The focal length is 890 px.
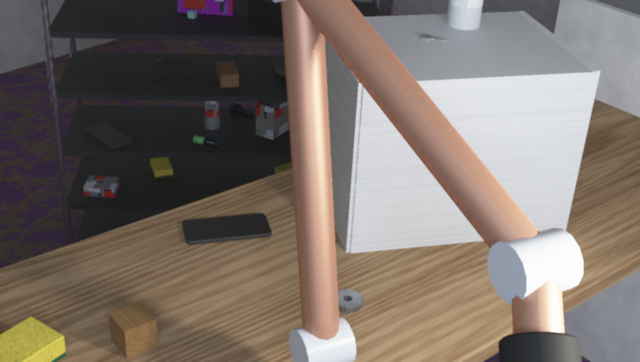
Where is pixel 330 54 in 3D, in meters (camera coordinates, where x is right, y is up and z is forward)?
(0.019, 0.214, 1.509)

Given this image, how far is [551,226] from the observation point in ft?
5.185

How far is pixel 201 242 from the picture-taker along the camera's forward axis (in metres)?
1.506

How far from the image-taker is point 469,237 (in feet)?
5.086

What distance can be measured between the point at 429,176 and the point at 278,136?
47.45 inches

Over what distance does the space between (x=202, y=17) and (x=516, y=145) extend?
4.093 ft

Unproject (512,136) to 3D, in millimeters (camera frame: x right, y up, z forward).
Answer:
(315, 74, 1465)

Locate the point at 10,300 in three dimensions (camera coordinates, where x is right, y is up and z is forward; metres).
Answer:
(-0.470, -0.181, 1.353)

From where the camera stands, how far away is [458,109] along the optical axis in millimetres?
1416

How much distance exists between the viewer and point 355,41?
3.032 feet

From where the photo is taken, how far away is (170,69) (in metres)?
2.587

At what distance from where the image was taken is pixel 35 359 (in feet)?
3.940

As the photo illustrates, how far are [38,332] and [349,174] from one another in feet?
1.754

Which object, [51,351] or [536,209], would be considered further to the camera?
[536,209]

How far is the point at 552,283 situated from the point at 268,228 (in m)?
0.789

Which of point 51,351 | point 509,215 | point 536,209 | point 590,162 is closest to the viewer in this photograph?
point 509,215

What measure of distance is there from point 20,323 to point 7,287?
0.478 feet

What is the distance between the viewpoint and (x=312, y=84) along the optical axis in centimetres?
100.3

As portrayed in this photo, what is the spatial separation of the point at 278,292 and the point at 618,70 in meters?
1.084

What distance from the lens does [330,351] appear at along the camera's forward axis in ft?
3.611

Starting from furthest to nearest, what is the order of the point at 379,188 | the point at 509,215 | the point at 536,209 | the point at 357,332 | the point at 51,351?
the point at 536,209 > the point at 379,188 > the point at 357,332 > the point at 51,351 > the point at 509,215

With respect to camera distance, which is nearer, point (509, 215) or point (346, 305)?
point (509, 215)

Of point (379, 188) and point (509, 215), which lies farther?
point (379, 188)
